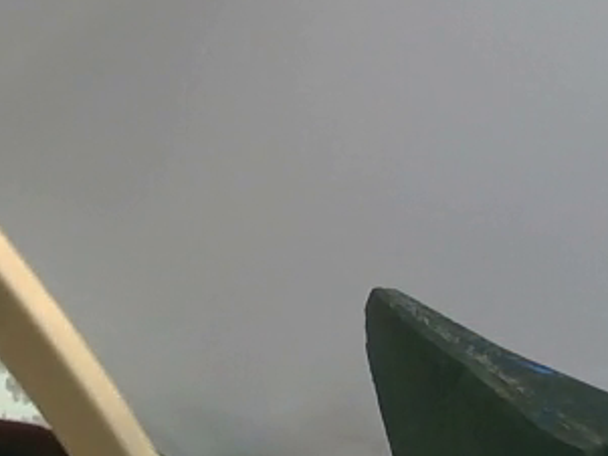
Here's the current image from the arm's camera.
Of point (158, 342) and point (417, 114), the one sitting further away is point (158, 342).
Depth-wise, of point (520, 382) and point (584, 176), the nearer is point (520, 382).
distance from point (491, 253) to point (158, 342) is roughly 31 cm
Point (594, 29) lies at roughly 50 cm from the camera.
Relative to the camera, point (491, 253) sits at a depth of 63 cm.
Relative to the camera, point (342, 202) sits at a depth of 61 cm.
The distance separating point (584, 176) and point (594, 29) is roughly 11 cm.
